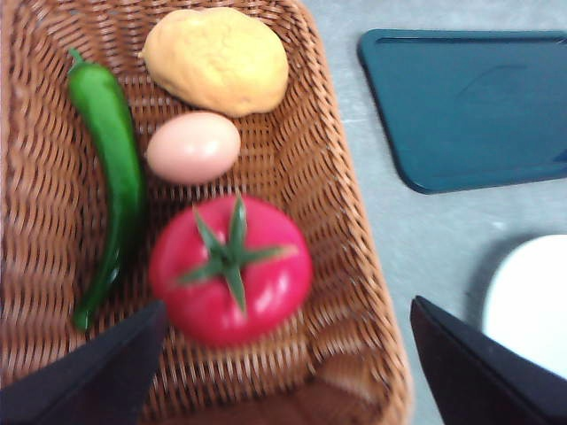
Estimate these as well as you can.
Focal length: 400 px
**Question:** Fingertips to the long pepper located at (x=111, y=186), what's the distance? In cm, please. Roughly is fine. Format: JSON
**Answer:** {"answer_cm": 17}

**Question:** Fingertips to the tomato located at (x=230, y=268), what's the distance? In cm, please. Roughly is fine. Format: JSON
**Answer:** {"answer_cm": 8}

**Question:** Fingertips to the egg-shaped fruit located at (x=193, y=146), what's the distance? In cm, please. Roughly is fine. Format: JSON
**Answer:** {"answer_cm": 16}

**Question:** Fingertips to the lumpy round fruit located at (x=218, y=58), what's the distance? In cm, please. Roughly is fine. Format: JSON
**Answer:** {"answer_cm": 19}

